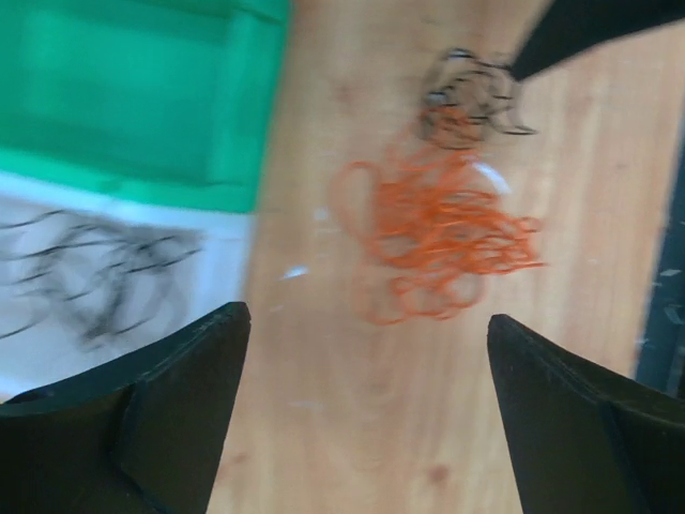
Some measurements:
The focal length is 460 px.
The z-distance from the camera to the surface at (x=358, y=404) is 12.4 in.
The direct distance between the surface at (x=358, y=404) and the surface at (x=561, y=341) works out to 5.6 in.
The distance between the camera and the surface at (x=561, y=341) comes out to 11.5 in.
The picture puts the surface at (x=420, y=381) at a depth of 12.1 in.
